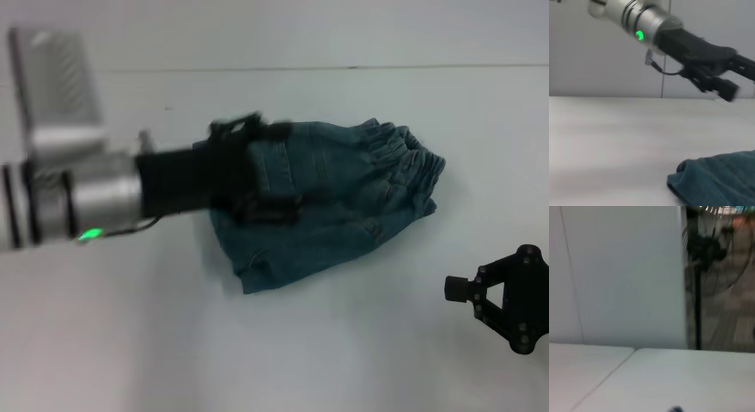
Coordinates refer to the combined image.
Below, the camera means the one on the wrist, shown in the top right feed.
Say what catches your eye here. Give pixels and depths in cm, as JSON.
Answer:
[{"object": "shorts", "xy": [733, 180], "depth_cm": 39.6}]

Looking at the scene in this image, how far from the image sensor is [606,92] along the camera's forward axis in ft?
2.834

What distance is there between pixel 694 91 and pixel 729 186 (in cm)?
57.8

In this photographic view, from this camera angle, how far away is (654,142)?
55.4 centimetres

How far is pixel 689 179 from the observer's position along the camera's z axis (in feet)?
1.217

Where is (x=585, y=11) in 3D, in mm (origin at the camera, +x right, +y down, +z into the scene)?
(-194, -267, 769)

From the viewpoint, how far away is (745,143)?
0.586m

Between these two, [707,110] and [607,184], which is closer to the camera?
[607,184]

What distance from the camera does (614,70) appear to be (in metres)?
0.846

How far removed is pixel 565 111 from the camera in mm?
699

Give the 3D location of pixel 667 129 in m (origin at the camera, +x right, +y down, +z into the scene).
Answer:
(0.037, 0.065, 0.630)

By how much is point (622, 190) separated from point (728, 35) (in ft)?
2.256

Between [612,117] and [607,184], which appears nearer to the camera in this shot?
[607,184]

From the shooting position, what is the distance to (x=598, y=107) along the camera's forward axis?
76.5 cm

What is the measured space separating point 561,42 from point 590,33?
0.295ft

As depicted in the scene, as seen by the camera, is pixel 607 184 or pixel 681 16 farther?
pixel 681 16

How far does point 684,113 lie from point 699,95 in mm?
194

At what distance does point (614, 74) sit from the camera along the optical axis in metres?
0.850
